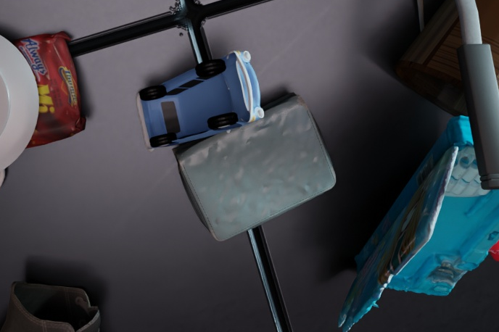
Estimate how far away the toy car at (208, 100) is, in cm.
55.6
